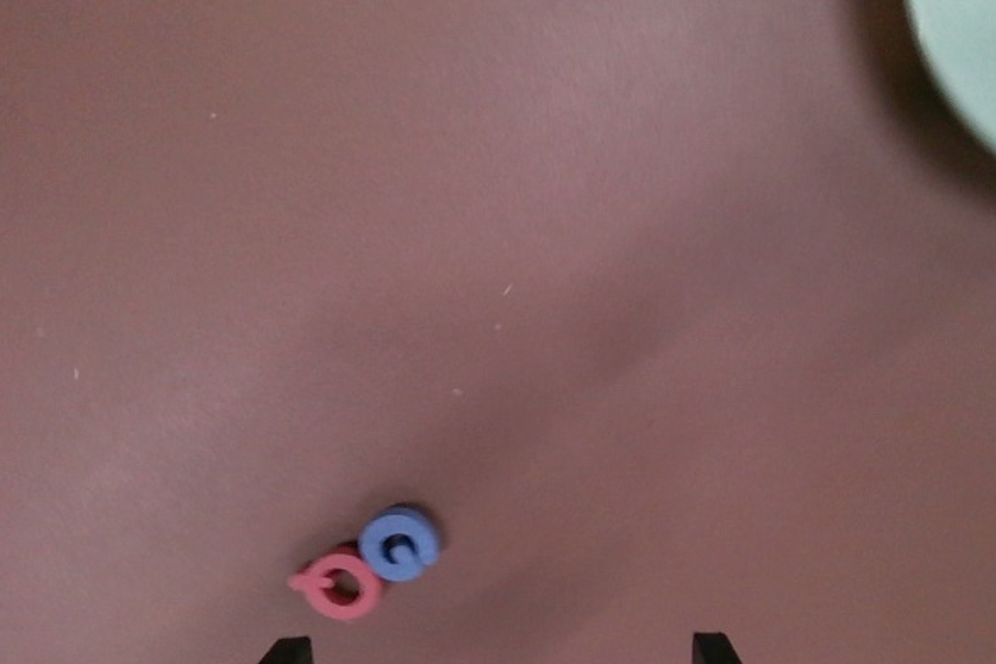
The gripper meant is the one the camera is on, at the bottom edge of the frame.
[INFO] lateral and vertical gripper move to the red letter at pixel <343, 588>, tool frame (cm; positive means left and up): [+7.9, -3.6]
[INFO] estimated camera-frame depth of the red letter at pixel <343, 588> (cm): 29.3
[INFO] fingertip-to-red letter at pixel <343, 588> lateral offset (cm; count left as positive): +7.9
